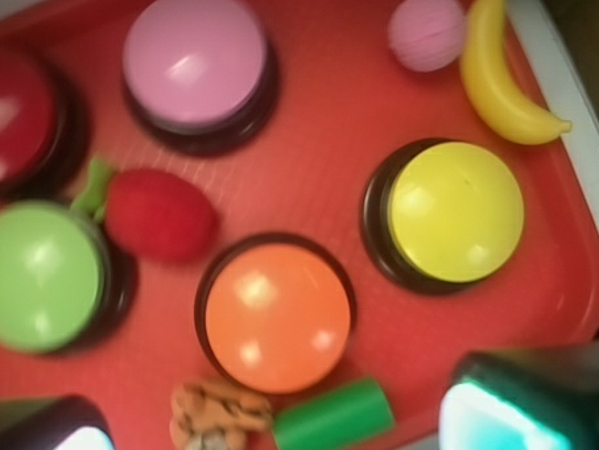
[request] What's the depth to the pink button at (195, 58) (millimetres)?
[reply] Approximately 224 mm.
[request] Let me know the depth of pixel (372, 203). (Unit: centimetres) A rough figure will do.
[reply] Around 24 cm.
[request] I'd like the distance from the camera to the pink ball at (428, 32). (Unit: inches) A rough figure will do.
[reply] It's roughly 9 in from the lens.
